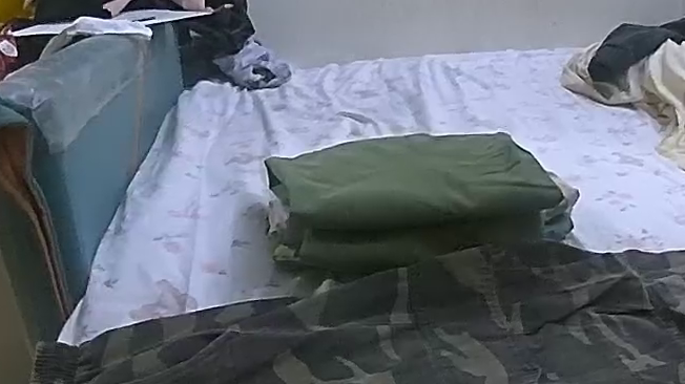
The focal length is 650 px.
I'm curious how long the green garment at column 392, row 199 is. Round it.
0.25 m
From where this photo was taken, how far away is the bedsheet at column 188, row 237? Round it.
0.65 m
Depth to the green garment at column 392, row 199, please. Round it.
0.57 m
